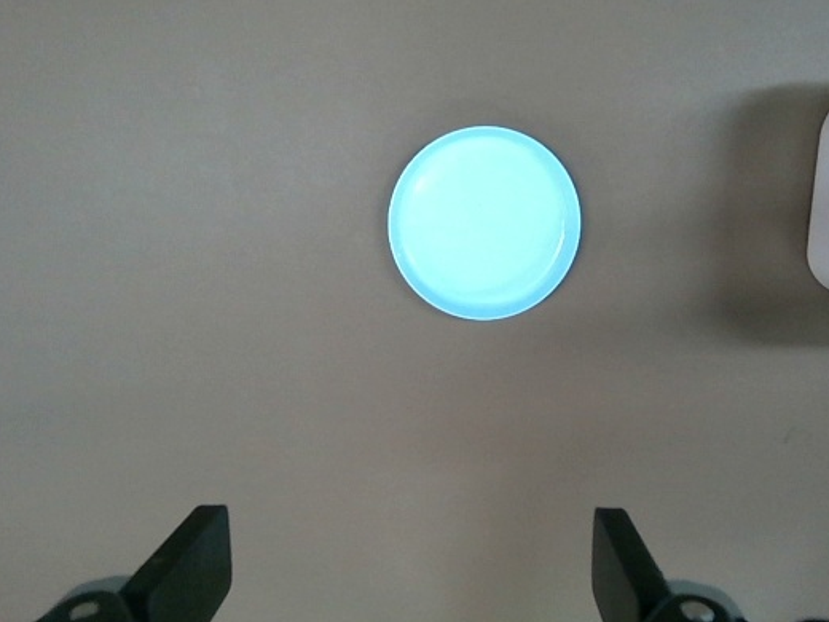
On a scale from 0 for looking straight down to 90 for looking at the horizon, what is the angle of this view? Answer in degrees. 12
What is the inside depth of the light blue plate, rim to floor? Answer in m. 0.01
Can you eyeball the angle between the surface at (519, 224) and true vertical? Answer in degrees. 88
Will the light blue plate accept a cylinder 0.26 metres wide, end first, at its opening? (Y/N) N
